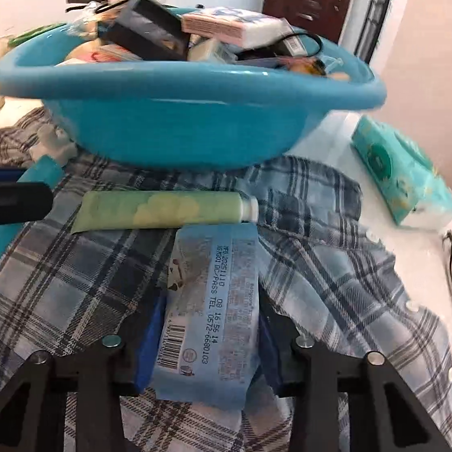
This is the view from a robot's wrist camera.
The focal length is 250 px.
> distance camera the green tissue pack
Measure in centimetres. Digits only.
16.0
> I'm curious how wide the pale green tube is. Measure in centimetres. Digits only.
2.2
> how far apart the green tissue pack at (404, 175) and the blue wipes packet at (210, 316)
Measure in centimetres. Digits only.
20.0
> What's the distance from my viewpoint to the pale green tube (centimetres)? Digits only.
14.0
